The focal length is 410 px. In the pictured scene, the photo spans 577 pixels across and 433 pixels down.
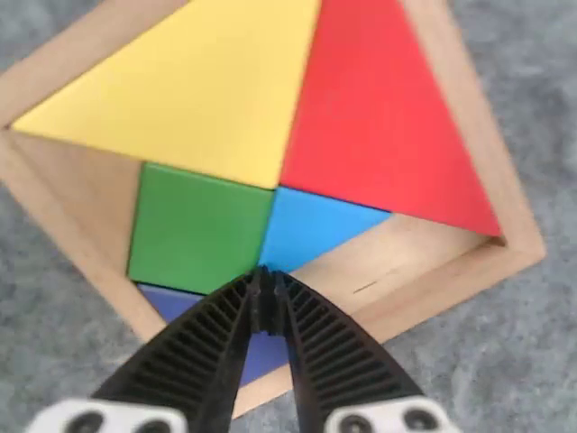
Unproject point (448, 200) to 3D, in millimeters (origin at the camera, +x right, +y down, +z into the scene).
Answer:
(43, -5, 115)

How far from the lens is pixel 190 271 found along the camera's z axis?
0.120 m

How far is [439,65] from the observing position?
10.4cm

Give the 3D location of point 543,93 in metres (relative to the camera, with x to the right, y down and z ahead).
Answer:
(0.070, -0.035, 0.117)

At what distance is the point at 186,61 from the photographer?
100 mm

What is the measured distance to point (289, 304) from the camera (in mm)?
112

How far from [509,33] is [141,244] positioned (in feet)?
0.384

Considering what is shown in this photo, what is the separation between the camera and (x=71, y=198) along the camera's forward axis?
10.9 cm

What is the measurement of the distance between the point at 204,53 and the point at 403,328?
10.0cm

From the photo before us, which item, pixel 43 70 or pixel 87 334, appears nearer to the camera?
pixel 43 70

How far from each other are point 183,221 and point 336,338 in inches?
2.08

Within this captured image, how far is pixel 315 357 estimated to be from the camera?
0.094 metres

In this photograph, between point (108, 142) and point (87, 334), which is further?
point (87, 334)

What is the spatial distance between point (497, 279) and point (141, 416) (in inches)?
4.17

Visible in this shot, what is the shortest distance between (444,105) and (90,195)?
97 mm

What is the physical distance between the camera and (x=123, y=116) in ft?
0.338

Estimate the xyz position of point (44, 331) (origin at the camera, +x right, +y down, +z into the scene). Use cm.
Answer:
(-8.2, 3.7, 13.2)

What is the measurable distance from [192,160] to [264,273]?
39mm

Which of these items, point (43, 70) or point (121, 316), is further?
point (121, 316)

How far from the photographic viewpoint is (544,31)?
111 mm

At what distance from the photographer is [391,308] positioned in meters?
0.128
